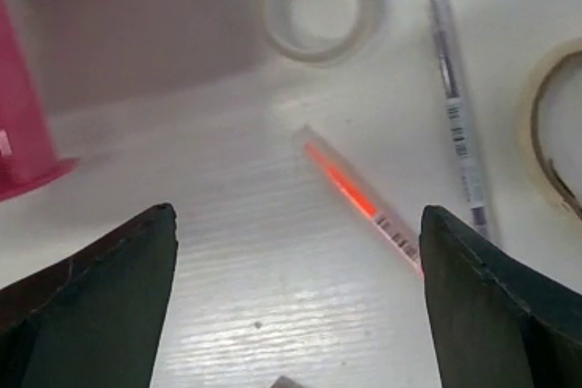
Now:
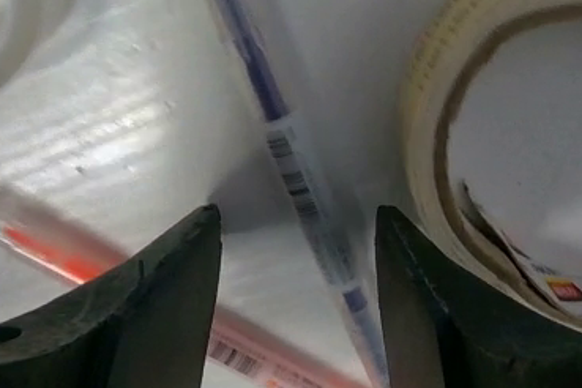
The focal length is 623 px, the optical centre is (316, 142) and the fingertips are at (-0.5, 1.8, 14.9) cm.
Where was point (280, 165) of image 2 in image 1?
[451, 122]
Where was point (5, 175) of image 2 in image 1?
[310, 119]
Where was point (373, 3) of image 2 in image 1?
[507, 51]
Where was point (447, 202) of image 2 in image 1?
[537, 148]
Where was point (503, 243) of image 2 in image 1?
[568, 187]
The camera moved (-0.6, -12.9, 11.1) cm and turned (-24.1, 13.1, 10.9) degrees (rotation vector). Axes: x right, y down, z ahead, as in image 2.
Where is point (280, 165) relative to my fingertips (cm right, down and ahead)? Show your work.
In image 1: (451, 122)
Lens distortion: small
Corrected for the turn = (451, 122) rotated by (24.1, -13.1, -10.9) degrees = (279, -171)
Shift in y = -171 - 165 = -336 px
Pixels from centre = -171 - 142 = -313 px
Depth = (focal length * move down - pixels from centre * move ahead) / shift = (623 * (-12.9) - (-313) * 11.1) / (-336) = (-8036.7 - (-3474.3)) / (-336) = -4562.4 / (-336) = 13.6 cm
Right of the camera = (x - centre x) * depth / focal length = (280 - 316) * 13.6 / 623 = -0.8 cm
Down from the camera = (y - centre y) * depth / focal length = (165 - 142) * 13.6 / 623 = 0.5 cm
Offset = (right, down, depth) - fingertips = (-0.8, 0.5, 13.6) - (-0.5, 1.8, 14.9) = (-0.3, -1.3, -1.3) cm
Is that point where the fingertips would close? no
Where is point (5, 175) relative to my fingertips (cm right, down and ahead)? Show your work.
In image 1: (310, 119)
Lens distortion: small
Corrected for the turn = (310, 119) rotated by (24.1, -13.1, -10.9) degrees = (121, -153)
Shift in y = -153 - 175 = -328 px
Pixels from centre = -153 - 142 = -295 px
Depth = (focal length * move down - pixels from centre * move ahead) / shift = (623 * (-12.9) - (-295) * 11.1) / (-328) = (-8036.7 - (-3274.5)) / (-328) = -4762.2 / (-328) = 14.5 cm
Right of the camera = (x - centre x) * depth / focal length = (5 - 316) * 14.5 / 623 = -7.2 cm
Down from the camera = (y - centre y) * depth / focal length = (175 - 142) * 14.5 / 623 = 0.8 cm
Offset = (right, down, depth) - fingertips = (-7.2, 0.8, 14.5) - (-0.5, 1.8, 14.9) = (-6.7, -1.0, -0.4) cm
Is that point where the fingertips would close? no
